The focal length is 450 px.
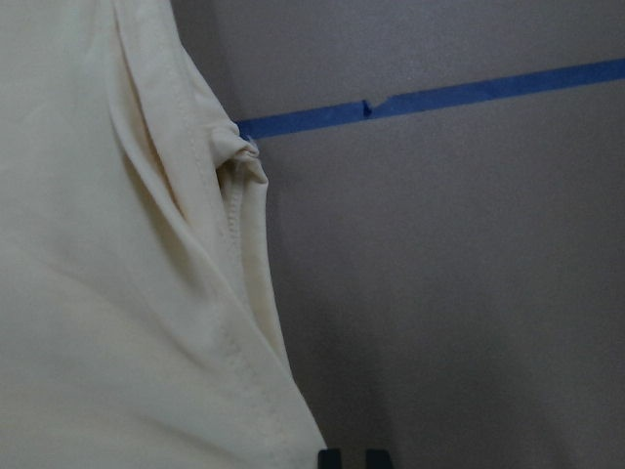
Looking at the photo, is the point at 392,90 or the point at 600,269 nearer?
the point at 600,269

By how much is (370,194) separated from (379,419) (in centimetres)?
9.2

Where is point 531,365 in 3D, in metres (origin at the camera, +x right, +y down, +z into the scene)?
(0.086, 0.053, 0.178)

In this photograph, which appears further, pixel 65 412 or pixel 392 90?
pixel 392 90

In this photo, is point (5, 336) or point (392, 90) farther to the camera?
point (392, 90)

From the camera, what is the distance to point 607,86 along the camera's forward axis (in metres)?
0.20

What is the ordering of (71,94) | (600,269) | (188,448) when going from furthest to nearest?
(71,94)
(600,269)
(188,448)

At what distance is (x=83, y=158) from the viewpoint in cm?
19.9

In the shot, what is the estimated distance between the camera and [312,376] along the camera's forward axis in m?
0.18

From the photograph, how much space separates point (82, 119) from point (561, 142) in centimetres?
21.5

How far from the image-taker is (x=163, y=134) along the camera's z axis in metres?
0.18

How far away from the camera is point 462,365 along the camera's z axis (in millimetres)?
179

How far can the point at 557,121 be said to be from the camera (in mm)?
202

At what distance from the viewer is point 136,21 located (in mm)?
200

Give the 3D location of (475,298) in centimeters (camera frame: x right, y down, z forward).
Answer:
(6.6, 2.7, 18.6)

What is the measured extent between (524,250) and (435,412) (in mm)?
76

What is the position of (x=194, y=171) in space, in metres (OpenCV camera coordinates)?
(-0.047, -0.025, 0.180)

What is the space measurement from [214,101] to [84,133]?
59 millimetres

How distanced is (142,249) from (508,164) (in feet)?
0.52

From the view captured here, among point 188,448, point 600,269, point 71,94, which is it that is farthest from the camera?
point 71,94

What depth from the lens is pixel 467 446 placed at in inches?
6.78

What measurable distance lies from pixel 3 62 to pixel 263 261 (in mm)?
165

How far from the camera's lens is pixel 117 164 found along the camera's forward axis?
0.19 metres
